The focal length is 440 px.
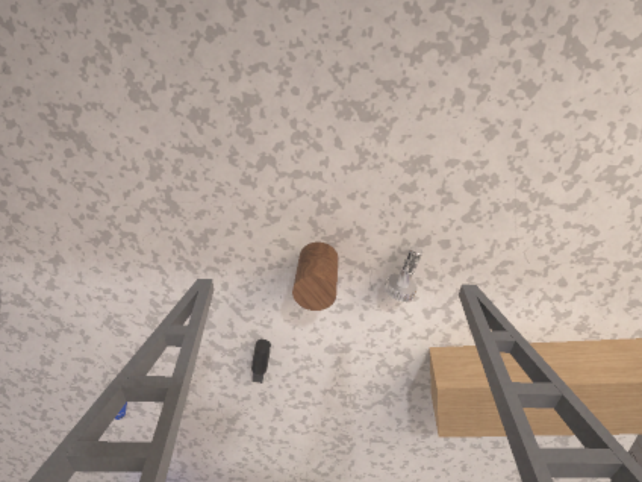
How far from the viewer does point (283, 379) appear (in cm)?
34.9

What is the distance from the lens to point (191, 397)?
0.369 meters

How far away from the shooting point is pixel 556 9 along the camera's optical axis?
0.634 feet

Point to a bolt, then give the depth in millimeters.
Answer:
(403, 281), 271 millimeters

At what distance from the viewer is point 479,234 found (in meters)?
0.264

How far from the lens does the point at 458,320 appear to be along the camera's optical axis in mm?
303

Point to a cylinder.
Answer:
(317, 276)

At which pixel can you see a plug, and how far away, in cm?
[261,359], 31.9 cm

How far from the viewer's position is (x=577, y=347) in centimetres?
30.1

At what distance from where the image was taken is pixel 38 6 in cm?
20.7

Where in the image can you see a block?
(594, 370)

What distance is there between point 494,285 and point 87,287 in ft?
0.908

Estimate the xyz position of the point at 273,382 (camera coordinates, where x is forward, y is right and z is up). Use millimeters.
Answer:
(351, -37, -109)

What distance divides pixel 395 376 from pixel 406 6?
0.254 meters

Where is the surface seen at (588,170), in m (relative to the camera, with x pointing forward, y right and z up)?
(0.236, 0.146, 0.039)

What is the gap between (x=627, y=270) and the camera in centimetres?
27.1
